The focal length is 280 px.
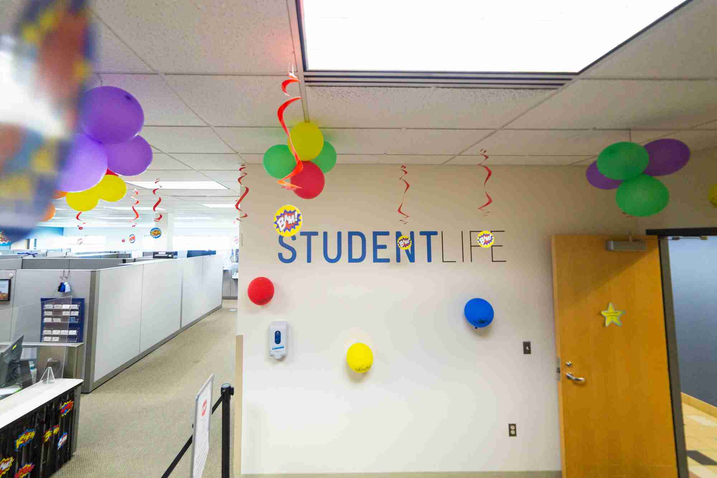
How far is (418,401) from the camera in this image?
87.2 inches

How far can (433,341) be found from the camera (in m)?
2.25

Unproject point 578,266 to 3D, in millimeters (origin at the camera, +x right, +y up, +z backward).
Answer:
(1723, -213, -2172)

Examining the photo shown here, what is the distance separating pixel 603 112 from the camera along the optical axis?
139 cm

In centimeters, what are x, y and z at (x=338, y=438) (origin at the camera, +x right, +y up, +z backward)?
(-15, -156, -216)

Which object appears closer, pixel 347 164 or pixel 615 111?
pixel 615 111

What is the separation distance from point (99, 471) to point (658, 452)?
14.1 feet

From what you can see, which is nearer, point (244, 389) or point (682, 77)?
point (682, 77)

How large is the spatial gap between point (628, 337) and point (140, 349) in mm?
5883

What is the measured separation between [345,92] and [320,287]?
4.84 feet

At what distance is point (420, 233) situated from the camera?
230 centimetres

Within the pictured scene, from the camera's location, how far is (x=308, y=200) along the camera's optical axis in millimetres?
2270

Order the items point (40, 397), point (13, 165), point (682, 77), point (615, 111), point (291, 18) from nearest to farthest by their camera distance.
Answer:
1. point (13, 165)
2. point (291, 18)
3. point (682, 77)
4. point (615, 111)
5. point (40, 397)

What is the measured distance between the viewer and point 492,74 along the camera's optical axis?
1.09 metres

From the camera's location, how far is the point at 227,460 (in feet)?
4.50

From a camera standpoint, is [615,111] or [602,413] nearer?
[615,111]

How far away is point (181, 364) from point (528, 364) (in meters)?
4.45

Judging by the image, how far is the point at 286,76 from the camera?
1.11 meters

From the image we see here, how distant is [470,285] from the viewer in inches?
90.1

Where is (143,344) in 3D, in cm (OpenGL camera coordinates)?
(-335, -163, -432)

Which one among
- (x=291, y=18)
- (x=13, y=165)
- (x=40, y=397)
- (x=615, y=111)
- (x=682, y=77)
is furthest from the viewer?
(x=40, y=397)

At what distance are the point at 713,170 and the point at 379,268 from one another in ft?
7.74

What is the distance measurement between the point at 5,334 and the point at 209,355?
227 centimetres
